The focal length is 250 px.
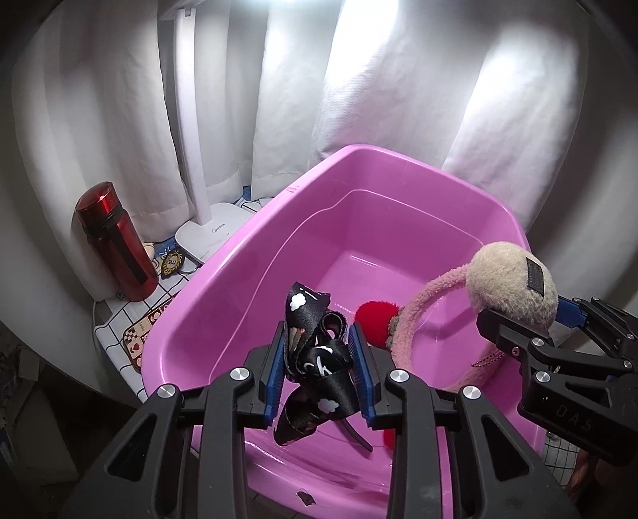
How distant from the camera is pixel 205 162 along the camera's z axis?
35.7 cm

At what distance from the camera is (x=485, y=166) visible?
0.243 m

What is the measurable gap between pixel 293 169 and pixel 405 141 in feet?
0.724

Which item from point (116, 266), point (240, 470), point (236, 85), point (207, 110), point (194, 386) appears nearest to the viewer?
point (240, 470)

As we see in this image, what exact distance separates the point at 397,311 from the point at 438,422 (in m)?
0.247

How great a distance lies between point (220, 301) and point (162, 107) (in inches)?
11.60

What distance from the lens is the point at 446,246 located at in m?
0.327

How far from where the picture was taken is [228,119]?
35.5 cm

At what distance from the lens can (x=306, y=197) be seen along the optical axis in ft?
0.726

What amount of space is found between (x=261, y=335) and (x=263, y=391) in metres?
0.157

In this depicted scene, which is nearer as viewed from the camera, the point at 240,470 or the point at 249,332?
the point at 240,470

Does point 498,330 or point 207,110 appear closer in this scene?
point 498,330

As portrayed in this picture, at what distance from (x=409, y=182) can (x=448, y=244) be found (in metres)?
0.107

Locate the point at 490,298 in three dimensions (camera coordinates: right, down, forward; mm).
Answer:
(99, 18, 115)

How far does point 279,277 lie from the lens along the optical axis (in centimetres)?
22.7

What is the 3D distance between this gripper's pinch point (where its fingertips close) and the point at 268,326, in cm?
11.8

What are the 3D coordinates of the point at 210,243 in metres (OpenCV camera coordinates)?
(-0.181, -0.040, 0.383)

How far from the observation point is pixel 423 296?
0.905ft

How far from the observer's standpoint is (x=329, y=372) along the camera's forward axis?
0.096 m

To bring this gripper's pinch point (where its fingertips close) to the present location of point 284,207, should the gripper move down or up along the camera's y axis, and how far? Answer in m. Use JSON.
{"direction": "up", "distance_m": 0.082}

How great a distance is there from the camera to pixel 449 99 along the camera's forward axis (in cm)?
24.8

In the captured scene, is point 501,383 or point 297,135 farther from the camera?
point 297,135

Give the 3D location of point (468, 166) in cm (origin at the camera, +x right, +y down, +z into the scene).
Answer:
(19.9, -13.4, 26.1)

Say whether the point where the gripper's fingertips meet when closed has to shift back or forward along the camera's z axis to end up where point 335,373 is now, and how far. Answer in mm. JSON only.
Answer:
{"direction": "back", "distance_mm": 36}

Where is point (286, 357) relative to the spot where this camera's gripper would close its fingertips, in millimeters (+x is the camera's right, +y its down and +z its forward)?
(-14, 3, -31)

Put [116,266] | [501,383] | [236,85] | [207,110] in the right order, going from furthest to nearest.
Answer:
[236,85] → [207,110] → [116,266] → [501,383]

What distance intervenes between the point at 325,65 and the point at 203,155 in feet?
0.827
